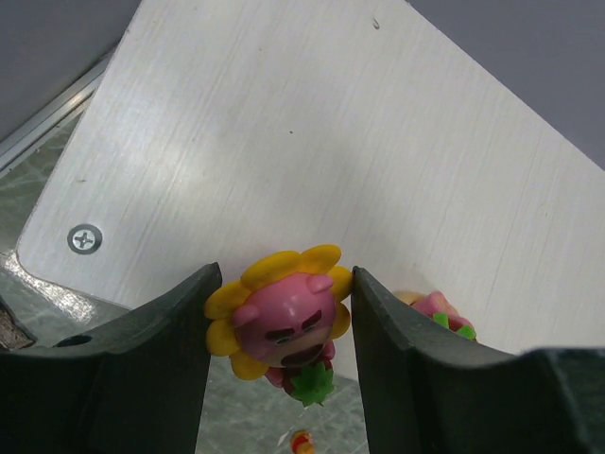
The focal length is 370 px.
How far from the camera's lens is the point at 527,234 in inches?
9.58

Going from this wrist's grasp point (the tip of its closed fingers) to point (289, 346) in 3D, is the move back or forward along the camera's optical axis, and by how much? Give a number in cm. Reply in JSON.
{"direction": "back", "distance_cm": 2.9}

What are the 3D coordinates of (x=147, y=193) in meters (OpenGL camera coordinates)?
(-0.063, 0.015, -0.152)

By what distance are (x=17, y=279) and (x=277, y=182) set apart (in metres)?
0.41

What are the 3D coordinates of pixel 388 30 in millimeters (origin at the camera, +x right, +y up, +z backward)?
(47, 106, -197)

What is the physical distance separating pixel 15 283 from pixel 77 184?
0.38m

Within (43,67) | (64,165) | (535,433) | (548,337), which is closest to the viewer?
(535,433)

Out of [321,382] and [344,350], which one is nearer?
[321,382]

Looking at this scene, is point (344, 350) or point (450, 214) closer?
point (344, 350)

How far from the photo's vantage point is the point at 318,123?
18.2 cm

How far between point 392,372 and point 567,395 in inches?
1.98

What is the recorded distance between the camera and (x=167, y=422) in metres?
0.09

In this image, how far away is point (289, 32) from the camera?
175 mm

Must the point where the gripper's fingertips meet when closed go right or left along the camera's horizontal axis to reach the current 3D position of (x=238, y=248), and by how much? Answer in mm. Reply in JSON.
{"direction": "left", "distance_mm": 22}

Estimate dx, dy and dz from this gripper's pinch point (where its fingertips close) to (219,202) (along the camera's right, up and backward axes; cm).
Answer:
(-3.0, 2.9, -1.5)

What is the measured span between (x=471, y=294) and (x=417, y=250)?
51 mm

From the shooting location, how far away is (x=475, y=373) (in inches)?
1.75

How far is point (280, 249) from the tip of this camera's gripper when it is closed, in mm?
28

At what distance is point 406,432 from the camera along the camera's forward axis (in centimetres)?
7.2

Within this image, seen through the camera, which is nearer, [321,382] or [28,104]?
[321,382]

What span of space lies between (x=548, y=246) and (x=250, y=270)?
0.23 metres

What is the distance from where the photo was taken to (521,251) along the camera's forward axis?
24.1 cm

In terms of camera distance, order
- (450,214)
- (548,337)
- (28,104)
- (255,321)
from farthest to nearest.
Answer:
(28,104), (548,337), (450,214), (255,321)

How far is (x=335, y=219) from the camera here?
0.613 ft

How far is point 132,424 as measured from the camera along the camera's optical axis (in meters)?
0.07

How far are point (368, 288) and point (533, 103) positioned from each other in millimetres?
206

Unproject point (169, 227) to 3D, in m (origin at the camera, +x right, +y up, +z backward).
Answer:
(-0.055, 0.001, -0.156)
